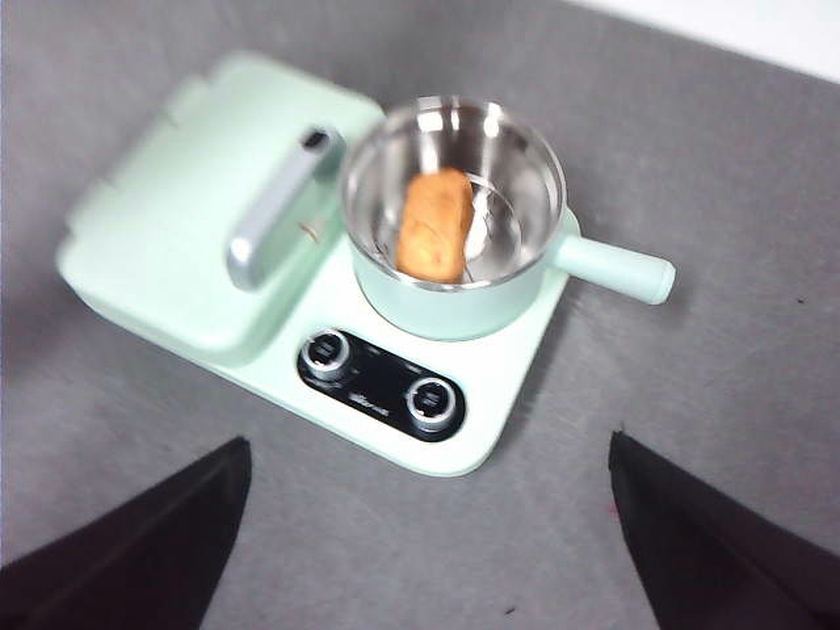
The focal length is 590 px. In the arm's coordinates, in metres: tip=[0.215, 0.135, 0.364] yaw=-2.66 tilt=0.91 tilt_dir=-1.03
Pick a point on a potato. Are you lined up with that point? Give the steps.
Potato: at (435, 226)
Where the gripper would land, going straight down: (460, 606)
Offset right in the image ≈ -0.012 m
Offset up in the image ≈ 0.215 m
Image right, in the arm's axes = (cos(yaw), sin(yaw)) = (cos(-2.66), sin(-2.66)) = (-0.886, -0.463)
Image up, in the arm's axes = (-sin(yaw), cos(yaw)) = (0.463, -0.886)
Move = offset right × image right + offset up × image up = -0.012 × (-0.886, -0.463) + 0.215 × (0.463, -0.886) = (0.110, -0.185) m
Goal = tip + move = (0.215, 0.135) + (0.110, -0.185) = (0.325, -0.050) m
Distance to move = √(0.110² + (-0.185)²) = 0.215 m
Lined up (within 0.02 m)? 0.215 ≥ 0.02, so no
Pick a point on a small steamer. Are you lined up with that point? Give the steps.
Small steamer: at (453, 307)
Where the gripper would land, going straight down: (460, 606)
Offset right in the image ≈ -0.001 m
Offset up in the image ≈ 0.170 m
Image right, in the arm's axes = (cos(yaw), sin(yaw)) = (cos(-2.66), sin(-2.66)) = (-0.886, -0.463)
Image up, in the arm's axes = (-sin(yaw), cos(yaw)) = (0.463, -0.886)
Move = offset right × image right + offset up × image up = -0.001 × (-0.886, -0.463) + 0.170 × (0.463, -0.886) = (0.080, -0.150) m
Goal = tip + move = (0.215, 0.135) + (0.080, -0.150) = (0.295, -0.015) m
Distance to move = √(0.080² + (-0.150)²) = 0.170 m
Lined up (within 0.02 m)? 0.170 ≥ 0.02, so no
